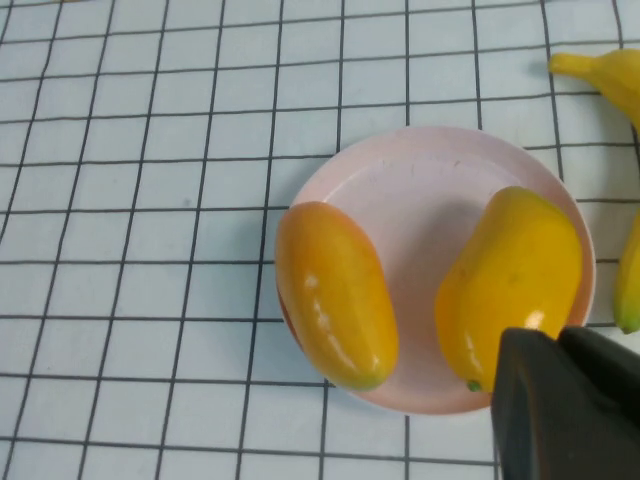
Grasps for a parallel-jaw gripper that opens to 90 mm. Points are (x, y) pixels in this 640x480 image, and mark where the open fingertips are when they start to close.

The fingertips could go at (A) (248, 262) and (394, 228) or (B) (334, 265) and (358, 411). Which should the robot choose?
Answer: A

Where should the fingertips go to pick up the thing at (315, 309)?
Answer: [[266, 313], [404, 279]]

